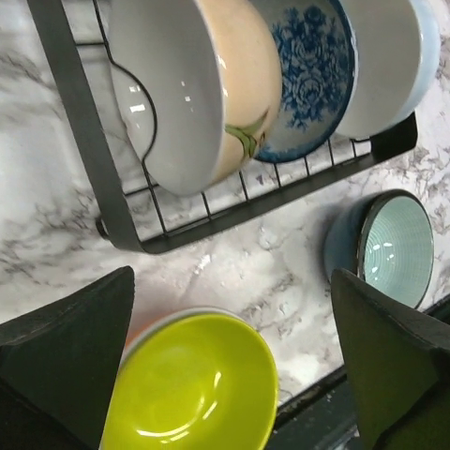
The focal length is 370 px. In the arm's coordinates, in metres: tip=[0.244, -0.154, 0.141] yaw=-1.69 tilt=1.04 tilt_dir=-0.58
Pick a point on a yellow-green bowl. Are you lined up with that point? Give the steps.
Yellow-green bowl: at (196, 386)
Going straight down, the gripper lands at: (125, 258)
Gap right in the image ≈ 0.045 m
Gap up in the image ≈ -0.093 m
Image right, in the arm's axes = (cos(yaw), sin(yaw)) = (cos(-1.69), sin(-1.69)) = (-0.119, -0.993)
Image up, in the arm's axes = (-sin(yaw), cos(yaw)) = (0.993, -0.119)
Move = gap right · image right + gap up · image up = 0.045 · (-0.119, -0.993) + (-0.093) · (0.993, -0.119) = (-0.098, -0.034) m
New position = tip + move = (0.244, -0.154) + (-0.098, -0.034) = (0.146, -0.188) m
Length of the move = √((-0.098)² + (-0.034)²) = 0.104 m
Lined up (within 0.02 m)? 0.104 ≥ 0.02, so no
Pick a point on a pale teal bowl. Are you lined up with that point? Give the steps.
Pale teal bowl: at (380, 239)
Going straight down, the gripper lands at: (125, 258)
Gap right in the image ≈ 0.232 m
Gap up in the image ≈ 0.011 m
Image right, in the arm's axes = (cos(yaw), sin(yaw)) = (cos(-1.69), sin(-1.69)) = (-0.119, -0.993)
Image up, in the arm's axes = (-sin(yaw), cos(yaw)) = (0.993, -0.119)
Move = gap right · image right + gap up · image up = 0.232 · (-0.119, -0.993) + 0.011 · (0.993, -0.119) = (-0.017, -0.232) m
New position = tip + move = (0.244, -0.154) + (-0.017, -0.232) = (0.227, -0.386) m
Length of the move = √((-0.017)² + (-0.232)²) = 0.233 m
Lined up (within 0.02 m)? 0.233 ≥ 0.02, so no
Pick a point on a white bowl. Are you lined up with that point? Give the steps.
White bowl: at (187, 52)
Going straight down, the gripper lands at: (125, 258)
Gap right in the image ≈ 0.012 m
Gap up in the image ≈ 0.120 m
Image right, in the arm's axes = (cos(yaw), sin(yaw)) = (cos(-1.69), sin(-1.69)) = (-0.119, -0.993)
Image up, in the arm's axes = (-sin(yaw), cos(yaw)) = (0.993, -0.119)
Move = gap right · image right + gap up · image up = 0.012 · (-0.119, -0.993) + 0.120 · (0.993, -0.119) = (0.118, -0.026) m
New position = tip + move = (0.244, -0.154) + (0.118, -0.026) = (0.362, -0.180) m
Length of the move = √(0.118² + (-0.026)²) = 0.121 m
Lined up (within 0.02 m)? 0.121 ≥ 0.02, so no
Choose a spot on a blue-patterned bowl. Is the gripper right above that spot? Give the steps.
Blue-patterned bowl: at (311, 30)
Going straight down, the gripper lands at: (125, 258)
Gap right in the image ≈ 0.095 m
Gap up in the image ≈ 0.152 m
Image right, in the arm's axes = (cos(yaw), sin(yaw)) = (cos(-1.69), sin(-1.69)) = (-0.119, -0.993)
Image up, in the arm's axes = (-sin(yaw), cos(yaw)) = (0.993, -0.119)
Move = gap right · image right + gap up · image up = 0.095 · (-0.119, -0.993) + 0.152 · (0.993, -0.119) = (0.140, -0.112) m
New position = tip + move = (0.244, -0.154) + (0.140, -0.112) = (0.384, -0.266) m
Length of the move = √(0.140² + (-0.112)²) = 0.179 m
Lined up (within 0.02 m)? 0.179 ≥ 0.02, so no
